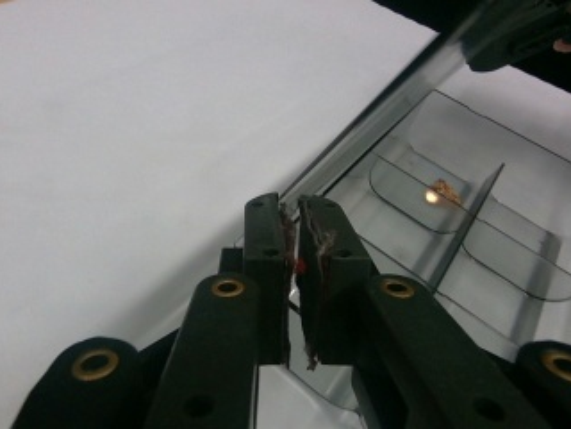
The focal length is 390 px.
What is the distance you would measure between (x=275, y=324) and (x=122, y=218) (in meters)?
0.136

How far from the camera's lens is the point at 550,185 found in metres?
0.284

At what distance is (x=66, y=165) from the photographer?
20.1 cm

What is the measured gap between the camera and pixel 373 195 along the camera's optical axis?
23.7 cm

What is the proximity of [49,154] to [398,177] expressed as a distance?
0.208 m

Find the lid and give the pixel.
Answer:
[384,111]

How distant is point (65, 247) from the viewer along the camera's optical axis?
6.74 inches

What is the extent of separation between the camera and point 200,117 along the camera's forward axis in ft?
0.822

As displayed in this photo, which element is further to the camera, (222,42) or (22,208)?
(222,42)

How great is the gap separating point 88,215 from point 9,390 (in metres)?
0.083

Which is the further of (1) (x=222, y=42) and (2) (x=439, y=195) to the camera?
(1) (x=222, y=42)

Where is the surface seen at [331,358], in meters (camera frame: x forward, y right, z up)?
(0.082, 0.009, -0.030)

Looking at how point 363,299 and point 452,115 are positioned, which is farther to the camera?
point 452,115

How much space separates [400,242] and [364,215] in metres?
0.024

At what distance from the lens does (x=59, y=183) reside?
0.193m

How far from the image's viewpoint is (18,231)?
0.560 feet

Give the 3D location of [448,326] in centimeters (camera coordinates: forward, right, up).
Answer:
(6.5, 2.6, -1.8)

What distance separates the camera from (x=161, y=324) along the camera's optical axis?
16.0cm
